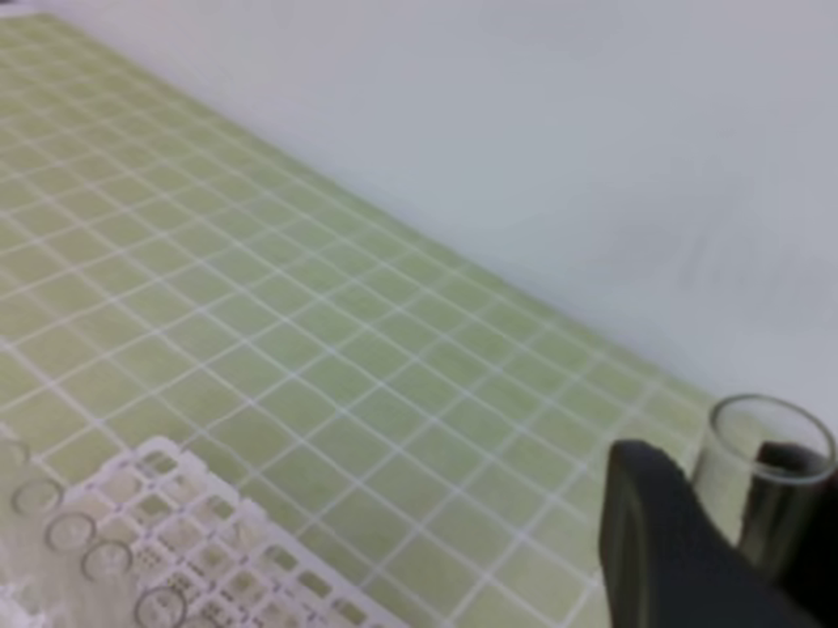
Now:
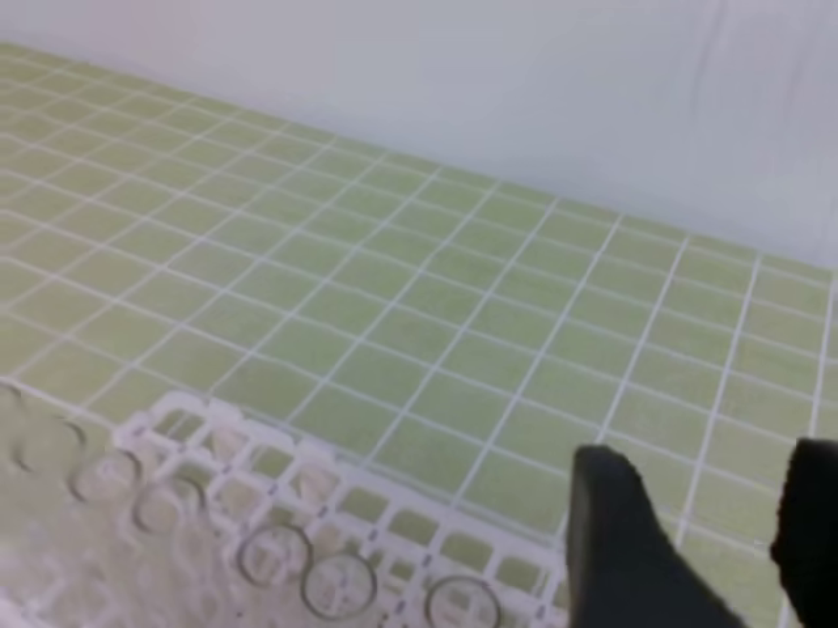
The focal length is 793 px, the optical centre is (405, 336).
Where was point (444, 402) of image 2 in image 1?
[395, 481]
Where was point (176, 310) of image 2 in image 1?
[201, 351]
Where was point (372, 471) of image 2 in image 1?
[316, 528]
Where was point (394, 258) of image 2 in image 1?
[396, 342]
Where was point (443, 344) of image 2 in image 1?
[411, 430]
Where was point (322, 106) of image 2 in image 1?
[377, 189]
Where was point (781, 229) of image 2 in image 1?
[742, 391]
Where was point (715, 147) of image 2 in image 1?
[696, 307]
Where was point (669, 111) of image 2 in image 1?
[662, 268]
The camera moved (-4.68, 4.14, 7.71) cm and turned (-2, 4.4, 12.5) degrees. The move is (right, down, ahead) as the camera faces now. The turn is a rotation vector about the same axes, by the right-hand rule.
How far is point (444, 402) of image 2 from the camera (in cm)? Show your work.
Same point in image 1: (395, 481)
Lens distortion: small
Corrected for the turn = (395, 481) rotated by (2, -4.4, -12.5) degrees = (363, 458)
Disparity in x = 363 − 444 = -81 px
Pixels from centre = 363 − 405 = -42 px
Depth = (focal length × move right − pixels from centre × move ahead) ÷ disparity = (793 × (-4.68) − (-42) × 7.71) ÷ (-81) = (-3711.24 − (-323.82)) ÷ (-81) = -3387.42 ÷ (-81) = 41.8 cm
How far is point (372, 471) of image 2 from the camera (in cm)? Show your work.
Same point in image 1: (316, 528)
Lens distortion: small
Corrected for the turn = (316, 528) rotated by (2, -4.4, -12.5) degrees = (296, 522)
Disparity in x = 296 − 372 = -76 px
Pixels from centre = 296 − 405 = -109 px
Depth = (focal length × move right − pixels from centre × move ahead) ÷ disparity = (793 × (-4.68) − (-109) × 7.71) ÷ (-76) = (-3711.24 − (-840.39)) ÷ (-76) = -2870.85 ÷ (-76) = 37.8 cm
